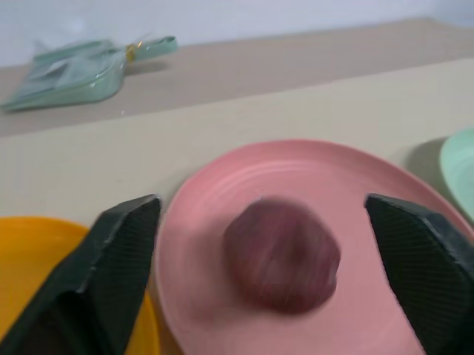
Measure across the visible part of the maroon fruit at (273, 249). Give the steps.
Actual span ≈ 6.4 cm
Opposite edges: (242, 212), (320, 305)
Apparent span = √((320 − 242)² + (305 − 212)²) = 121 px
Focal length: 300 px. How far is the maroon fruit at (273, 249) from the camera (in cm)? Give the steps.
Distance from the camera = focal length × actual span / apparent span = 300 × 6.4 / 121 = 15.9 cm
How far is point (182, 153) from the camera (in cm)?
27.4
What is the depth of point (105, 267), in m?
0.063
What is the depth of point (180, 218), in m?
0.196
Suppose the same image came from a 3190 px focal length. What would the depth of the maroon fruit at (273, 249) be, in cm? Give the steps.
Distance from the camera = focal length × actual span / apparent span = 3190 × 6.4 / 121 = 168.7 cm
